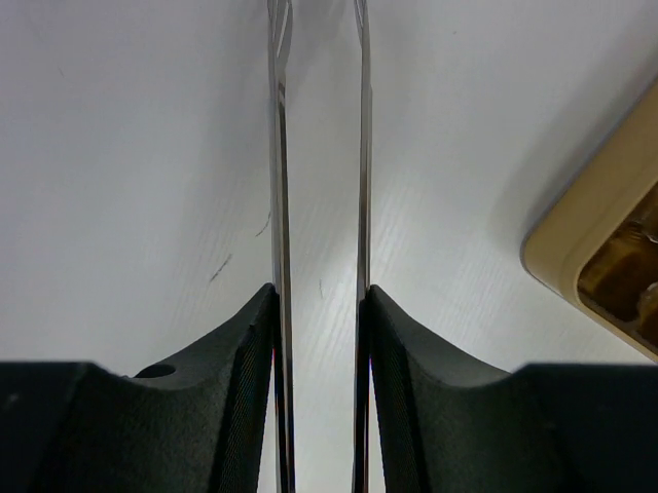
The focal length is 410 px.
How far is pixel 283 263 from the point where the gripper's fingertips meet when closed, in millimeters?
113

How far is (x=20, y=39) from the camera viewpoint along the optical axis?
0.23 metres

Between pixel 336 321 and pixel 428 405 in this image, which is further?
pixel 336 321

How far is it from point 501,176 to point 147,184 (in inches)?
8.51

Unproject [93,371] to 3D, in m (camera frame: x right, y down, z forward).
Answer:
(-0.022, 0.011, 0.037)

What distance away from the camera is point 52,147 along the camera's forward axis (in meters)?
0.24

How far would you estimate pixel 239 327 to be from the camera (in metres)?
0.10

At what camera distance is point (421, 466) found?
70 millimetres

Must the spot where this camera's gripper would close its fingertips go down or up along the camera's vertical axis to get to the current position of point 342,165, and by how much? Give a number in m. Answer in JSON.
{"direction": "up", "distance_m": 0.068}

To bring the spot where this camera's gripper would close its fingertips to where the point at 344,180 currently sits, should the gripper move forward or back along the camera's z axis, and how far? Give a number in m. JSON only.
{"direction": "forward", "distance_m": 0.096}

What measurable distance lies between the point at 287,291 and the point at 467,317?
4.74 inches

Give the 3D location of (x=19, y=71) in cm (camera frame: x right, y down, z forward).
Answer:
(-18.1, -10.3, 23.3)

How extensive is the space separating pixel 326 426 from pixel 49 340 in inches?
7.95

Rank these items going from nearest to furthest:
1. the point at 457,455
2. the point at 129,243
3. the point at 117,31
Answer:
the point at 457,455 → the point at 117,31 → the point at 129,243

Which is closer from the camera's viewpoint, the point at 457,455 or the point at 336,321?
the point at 457,455

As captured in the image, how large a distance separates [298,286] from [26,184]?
0.18m

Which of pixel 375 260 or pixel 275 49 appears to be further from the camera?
pixel 375 260

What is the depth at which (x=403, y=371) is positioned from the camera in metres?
0.08

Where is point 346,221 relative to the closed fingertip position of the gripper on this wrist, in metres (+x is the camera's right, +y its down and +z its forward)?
(0.014, -0.035, 0.102)

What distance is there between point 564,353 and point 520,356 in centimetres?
3.0

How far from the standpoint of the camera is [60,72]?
0.762 ft

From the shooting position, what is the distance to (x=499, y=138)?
238 millimetres

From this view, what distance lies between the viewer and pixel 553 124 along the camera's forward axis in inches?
9.26

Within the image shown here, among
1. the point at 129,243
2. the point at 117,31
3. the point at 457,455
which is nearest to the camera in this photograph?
the point at 457,455

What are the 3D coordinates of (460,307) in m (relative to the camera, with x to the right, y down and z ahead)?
(0.086, 0.039, 0.265)

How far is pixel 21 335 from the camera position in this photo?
0.900 feet

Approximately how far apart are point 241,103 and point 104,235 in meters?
0.12
